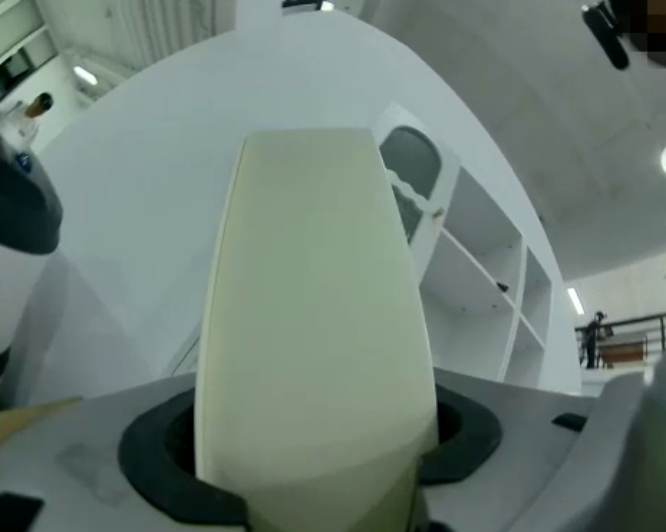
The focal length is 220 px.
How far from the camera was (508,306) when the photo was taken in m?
0.572

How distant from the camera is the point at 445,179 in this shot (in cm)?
55.7

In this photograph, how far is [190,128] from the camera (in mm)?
588

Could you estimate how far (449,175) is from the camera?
0.569 m

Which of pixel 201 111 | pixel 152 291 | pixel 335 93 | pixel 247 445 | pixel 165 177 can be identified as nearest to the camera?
pixel 247 445

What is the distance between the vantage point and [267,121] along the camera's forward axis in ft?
2.278

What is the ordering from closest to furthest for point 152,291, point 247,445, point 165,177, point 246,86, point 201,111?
point 247,445 → point 152,291 → point 165,177 → point 201,111 → point 246,86

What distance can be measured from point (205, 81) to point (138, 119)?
13.26 inches

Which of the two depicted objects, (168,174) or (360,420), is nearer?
(360,420)

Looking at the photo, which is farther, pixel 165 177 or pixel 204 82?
pixel 204 82

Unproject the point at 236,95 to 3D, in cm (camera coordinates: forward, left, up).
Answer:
(68.0, 37.7, 69.7)

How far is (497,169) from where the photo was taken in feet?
4.067

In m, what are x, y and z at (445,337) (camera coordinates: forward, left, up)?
(0.737, -0.412, -0.261)

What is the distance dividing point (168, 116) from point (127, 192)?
13.68 inches

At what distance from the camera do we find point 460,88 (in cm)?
177.7

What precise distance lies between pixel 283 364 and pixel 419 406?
54 mm

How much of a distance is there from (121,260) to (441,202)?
88.0 cm

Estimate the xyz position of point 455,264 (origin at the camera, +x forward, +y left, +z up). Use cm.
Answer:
(58.0, -34.8, 0.3)

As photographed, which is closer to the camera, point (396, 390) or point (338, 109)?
point (396, 390)

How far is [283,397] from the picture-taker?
7.0 cm

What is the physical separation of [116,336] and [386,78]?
5.726 feet

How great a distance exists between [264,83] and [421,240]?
0.924 metres

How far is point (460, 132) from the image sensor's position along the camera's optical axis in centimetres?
117.1
